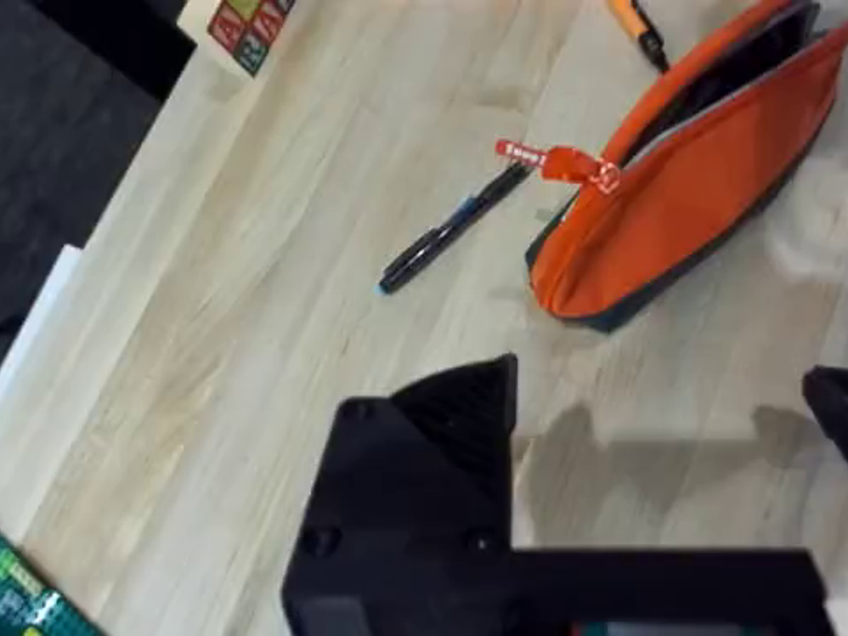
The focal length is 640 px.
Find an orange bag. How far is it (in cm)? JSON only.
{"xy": [709, 143], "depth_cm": 33.2}
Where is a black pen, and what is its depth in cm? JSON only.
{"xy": [426, 248], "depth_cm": 43.7}
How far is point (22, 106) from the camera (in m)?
1.902
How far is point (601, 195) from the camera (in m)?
0.320
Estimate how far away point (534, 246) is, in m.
0.398
